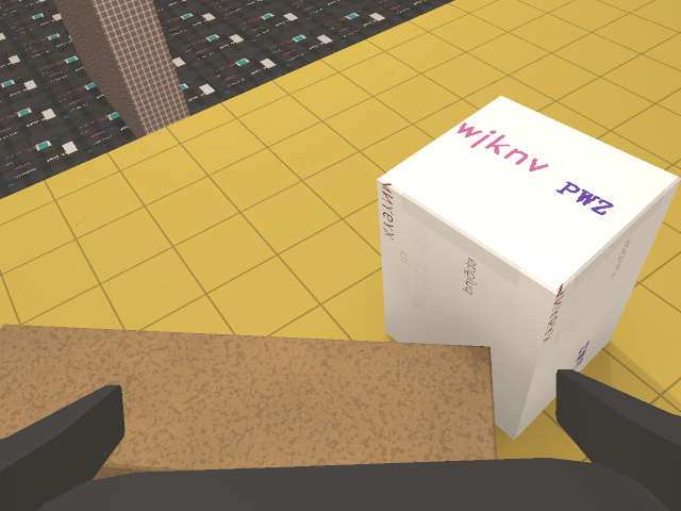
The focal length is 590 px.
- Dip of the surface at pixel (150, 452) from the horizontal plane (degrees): 0°
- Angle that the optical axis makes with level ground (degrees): 48°
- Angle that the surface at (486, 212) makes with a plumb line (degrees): 90°
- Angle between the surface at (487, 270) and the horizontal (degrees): 90°
